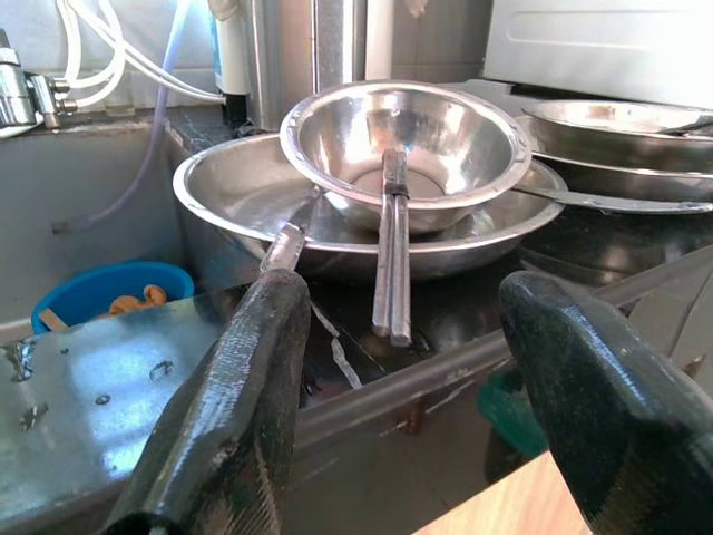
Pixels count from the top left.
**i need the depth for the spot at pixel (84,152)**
19.5 inches

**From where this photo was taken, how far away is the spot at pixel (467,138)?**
9.8 inches

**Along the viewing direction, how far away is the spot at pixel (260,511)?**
2.5 inches

